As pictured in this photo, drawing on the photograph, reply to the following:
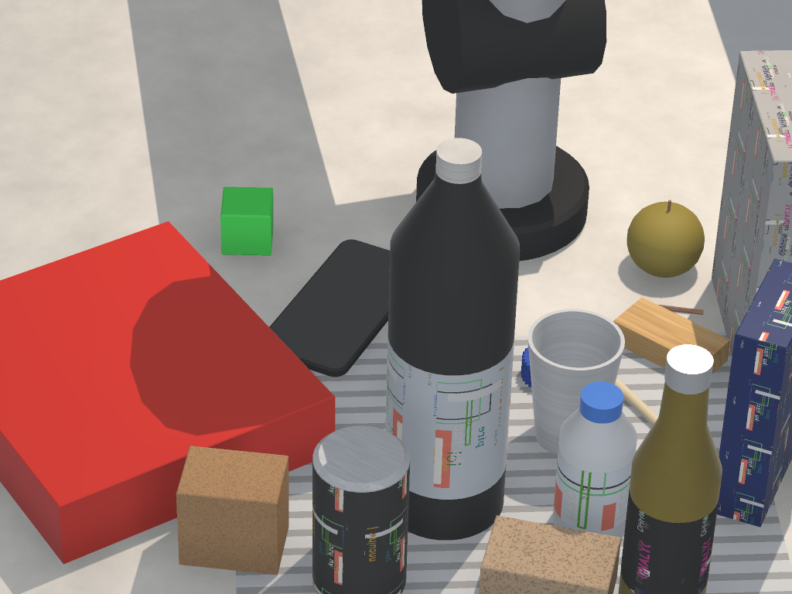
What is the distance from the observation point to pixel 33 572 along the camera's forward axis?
1.808m

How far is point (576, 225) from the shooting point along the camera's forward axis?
6.940 ft

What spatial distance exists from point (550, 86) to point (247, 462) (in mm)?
439

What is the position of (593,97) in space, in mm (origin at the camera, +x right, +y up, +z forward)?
(177, 179, 2296)

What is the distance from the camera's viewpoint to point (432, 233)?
169.6 cm

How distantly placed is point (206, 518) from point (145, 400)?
127mm

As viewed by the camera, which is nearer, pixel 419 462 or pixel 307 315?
pixel 419 462

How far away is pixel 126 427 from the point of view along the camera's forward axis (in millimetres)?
1846

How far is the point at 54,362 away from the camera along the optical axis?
190.1 cm

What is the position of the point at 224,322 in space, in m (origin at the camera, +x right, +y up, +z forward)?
(-0.130, -0.019, 1.943)

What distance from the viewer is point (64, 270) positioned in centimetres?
198.9

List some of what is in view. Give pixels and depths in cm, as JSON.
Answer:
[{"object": "bottle", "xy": [452, 347], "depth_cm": 173.1}, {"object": "block", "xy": [666, 332], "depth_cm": 200.1}]

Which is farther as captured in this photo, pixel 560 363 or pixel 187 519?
pixel 560 363

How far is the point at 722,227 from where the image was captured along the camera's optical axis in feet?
6.692

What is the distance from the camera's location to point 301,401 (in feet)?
6.142

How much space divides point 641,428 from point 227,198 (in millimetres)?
401

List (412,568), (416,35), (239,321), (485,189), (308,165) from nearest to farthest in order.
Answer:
(485,189) → (412,568) → (239,321) → (308,165) → (416,35)

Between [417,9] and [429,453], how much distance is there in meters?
0.720
